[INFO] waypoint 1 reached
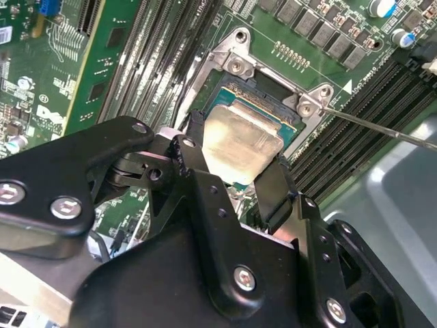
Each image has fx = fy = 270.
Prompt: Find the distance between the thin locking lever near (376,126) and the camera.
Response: 0.115 m

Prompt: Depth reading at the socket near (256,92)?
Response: 0.148 m

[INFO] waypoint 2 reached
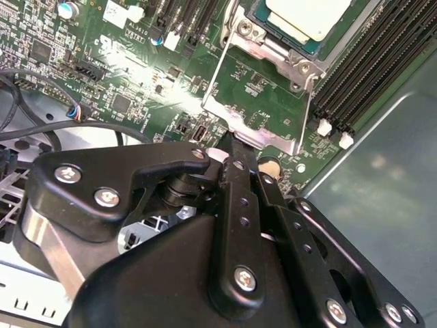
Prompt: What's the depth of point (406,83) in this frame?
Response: 0.182 m

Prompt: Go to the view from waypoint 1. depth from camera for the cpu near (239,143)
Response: 0.143 m

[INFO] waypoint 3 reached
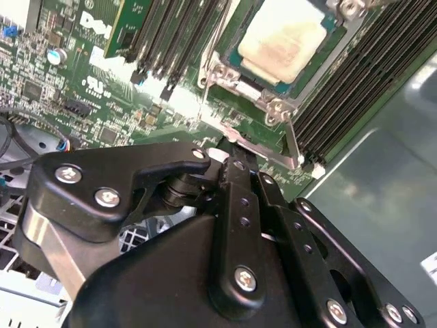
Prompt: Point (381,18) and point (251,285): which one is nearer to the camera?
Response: point (251,285)

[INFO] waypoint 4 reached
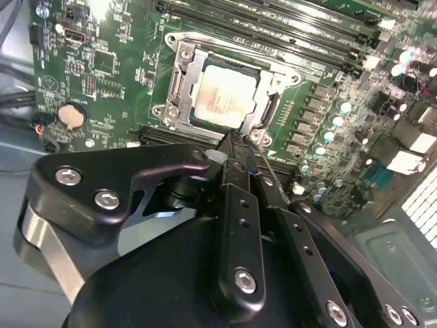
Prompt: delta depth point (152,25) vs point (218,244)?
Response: 0.113 m

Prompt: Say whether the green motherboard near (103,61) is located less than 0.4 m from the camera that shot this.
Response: yes

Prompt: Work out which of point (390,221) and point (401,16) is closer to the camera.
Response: point (401,16)

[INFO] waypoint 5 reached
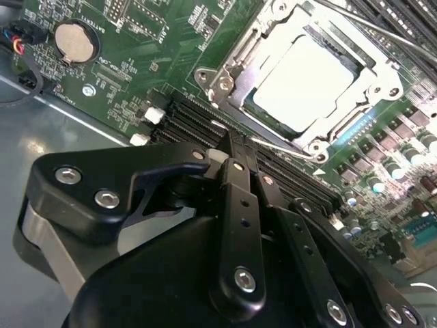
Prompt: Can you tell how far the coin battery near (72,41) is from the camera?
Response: 0.141 m

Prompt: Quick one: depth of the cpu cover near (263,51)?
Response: 0.138 m

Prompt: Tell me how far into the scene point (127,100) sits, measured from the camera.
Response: 0.165 m

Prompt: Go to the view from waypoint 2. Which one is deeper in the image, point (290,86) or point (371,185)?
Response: point (371,185)

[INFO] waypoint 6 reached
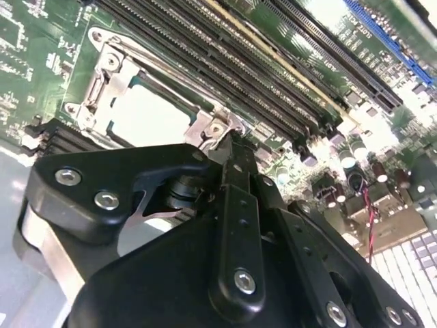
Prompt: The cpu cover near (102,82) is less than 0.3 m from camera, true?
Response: yes

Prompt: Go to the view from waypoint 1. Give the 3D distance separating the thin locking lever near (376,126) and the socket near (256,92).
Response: 0.062 m

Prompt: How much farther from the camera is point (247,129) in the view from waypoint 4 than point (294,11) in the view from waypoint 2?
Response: 0.064 m

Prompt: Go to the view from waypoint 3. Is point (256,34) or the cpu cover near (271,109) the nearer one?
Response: point (256,34)

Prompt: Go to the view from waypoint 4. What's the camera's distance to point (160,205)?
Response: 0.106 m

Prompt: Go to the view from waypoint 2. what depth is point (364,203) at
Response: 0.227 m

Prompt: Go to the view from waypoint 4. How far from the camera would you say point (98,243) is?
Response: 0.068 m

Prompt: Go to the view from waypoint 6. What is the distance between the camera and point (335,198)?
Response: 0.185 m

